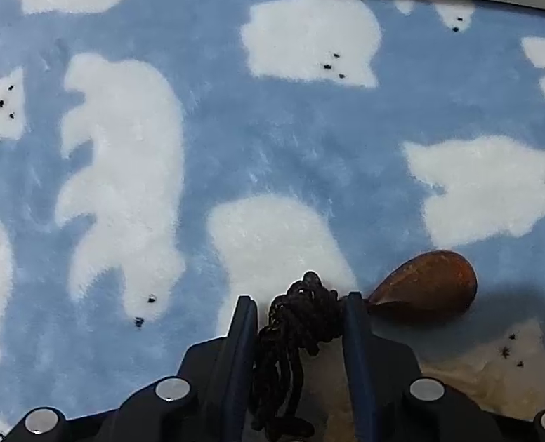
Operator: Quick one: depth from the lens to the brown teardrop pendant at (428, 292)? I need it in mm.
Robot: about 131 millimetres
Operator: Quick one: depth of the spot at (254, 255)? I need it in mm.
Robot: about 138 millimetres
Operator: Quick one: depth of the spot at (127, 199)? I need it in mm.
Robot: about 140 millimetres
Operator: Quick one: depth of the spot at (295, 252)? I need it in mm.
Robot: about 139 millimetres
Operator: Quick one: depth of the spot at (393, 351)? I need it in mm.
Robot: about 93 millimetres
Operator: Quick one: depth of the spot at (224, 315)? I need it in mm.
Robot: about 133 millimetres
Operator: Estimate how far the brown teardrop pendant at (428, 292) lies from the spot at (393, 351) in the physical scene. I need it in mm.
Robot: about 45 millimetres
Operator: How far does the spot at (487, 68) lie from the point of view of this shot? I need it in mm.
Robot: about 162 millimetres
